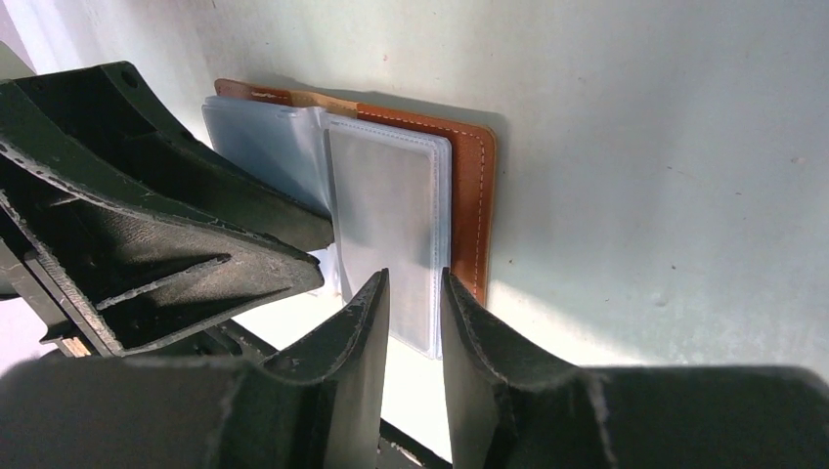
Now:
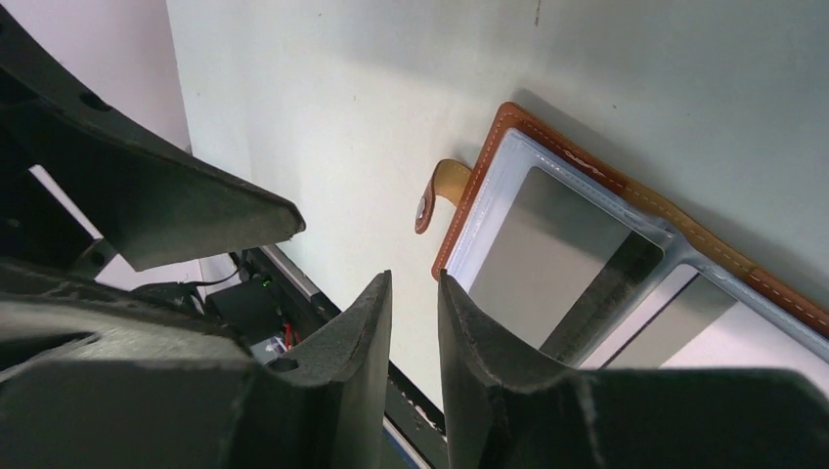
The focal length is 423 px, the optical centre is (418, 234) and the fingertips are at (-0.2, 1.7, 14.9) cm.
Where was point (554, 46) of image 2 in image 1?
[225, 19]
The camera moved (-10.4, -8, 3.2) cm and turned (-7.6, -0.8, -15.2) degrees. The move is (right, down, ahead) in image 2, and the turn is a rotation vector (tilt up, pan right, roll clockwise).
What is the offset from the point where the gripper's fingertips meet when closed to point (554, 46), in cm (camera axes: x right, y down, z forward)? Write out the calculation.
Match in image 1: (225, 19)
Lens distortion: small
Corrected for the turn = (225, 19) rotated by (7.6, 0.8, 15.2) degrees = (291, -103)
Shift in x = 291 − 554 = -263 px
Pixels from centre = 291 − 418 = -127 px
Depth = (focal length × move right − pixels from centre × move ahead) ÷ shift = (423 × (-10.4) − (-127) × 3.2) ÷ (-263) = (-4399.2 − (-406.4)) ÷ (-263) = -3992.8 ÷ (-263) = 15.2 cm
Right of the camera = (x − centre x) × depth ÷ focal length = (554 − 418) × 15.2 ÷ 423 = 4.9 cm
Down from the camera = (y − centre y) × depth ÷ focal length = (46 − 234) × 15.2 ÷ 423 = -6.8 cm
Offset = (right, down, depth) − fingertips = (4.9, -6.8, 15.2) − (-0.2, 1.7, 14.9) = (5.1, -8.5, 0.3) cm
If I closed now, would that point be between the fingertips? no
